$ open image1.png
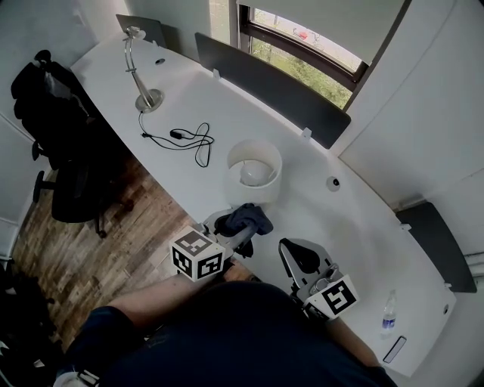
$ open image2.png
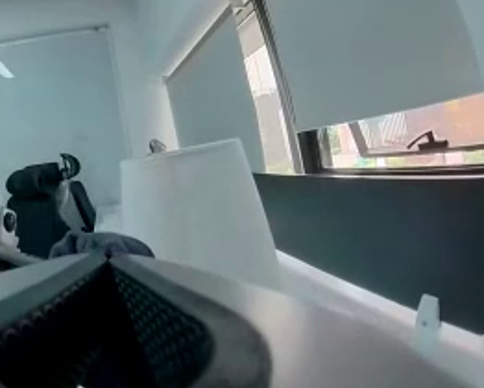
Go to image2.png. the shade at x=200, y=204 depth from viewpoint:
0.23 m.
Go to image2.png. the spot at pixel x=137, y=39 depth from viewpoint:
2.26 m.
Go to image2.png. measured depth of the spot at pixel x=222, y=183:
0.24 m.
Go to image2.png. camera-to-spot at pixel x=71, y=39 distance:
1.96 m.
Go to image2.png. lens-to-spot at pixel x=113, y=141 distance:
2.29 m.
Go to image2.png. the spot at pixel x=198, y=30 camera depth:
1.46 m.
